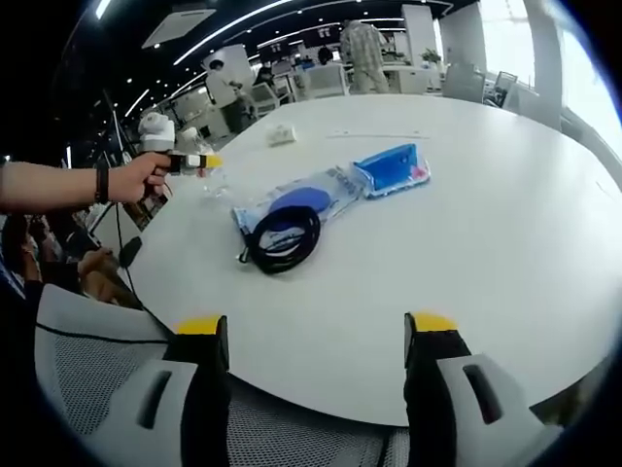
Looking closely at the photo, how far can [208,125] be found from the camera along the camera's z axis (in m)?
3.833

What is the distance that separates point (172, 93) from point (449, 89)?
6326 mm

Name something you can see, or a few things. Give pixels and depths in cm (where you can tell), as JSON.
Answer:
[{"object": "blue pouch", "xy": [391, 169], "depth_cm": 32.9}, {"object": "round white table", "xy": [505, 225]}, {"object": "coiled black cable", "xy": [282, 237]}, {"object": "grey mesh chair", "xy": [86, 360]}]

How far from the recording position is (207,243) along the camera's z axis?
342 millimetres

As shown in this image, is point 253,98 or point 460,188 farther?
point 253,98

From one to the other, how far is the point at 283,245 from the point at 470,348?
0.886 feet

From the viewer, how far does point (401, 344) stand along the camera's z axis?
166 millimetres

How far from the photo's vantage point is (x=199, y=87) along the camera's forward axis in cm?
369.8

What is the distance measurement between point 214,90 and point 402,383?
3.905 meters

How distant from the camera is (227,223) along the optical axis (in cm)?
36.6

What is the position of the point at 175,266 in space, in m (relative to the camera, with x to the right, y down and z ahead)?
(-0.263, 0.068, 0.322)

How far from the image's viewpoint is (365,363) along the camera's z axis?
164 millimetres

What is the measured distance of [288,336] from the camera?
202 millimetres

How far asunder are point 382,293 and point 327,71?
2585 mm

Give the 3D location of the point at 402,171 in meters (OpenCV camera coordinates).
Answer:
(0.156, -0.103, 0.328)

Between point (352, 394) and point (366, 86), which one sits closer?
point (352, 394)

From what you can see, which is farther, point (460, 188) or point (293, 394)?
point (460, 188)

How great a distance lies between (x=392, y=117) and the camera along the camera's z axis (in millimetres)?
567
